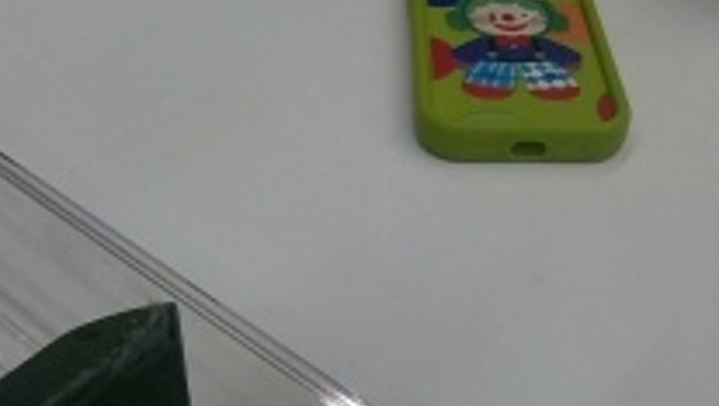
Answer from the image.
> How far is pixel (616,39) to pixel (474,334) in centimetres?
About 16.5 cm.
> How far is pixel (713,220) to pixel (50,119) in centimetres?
About 22.8 cm.
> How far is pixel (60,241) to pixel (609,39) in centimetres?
About 21.9 cm.
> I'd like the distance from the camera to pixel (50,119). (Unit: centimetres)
About 28.2 cm.
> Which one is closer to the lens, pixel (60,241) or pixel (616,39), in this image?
Pixel (60,241).
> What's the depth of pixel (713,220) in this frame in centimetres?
About 23.7 cm.
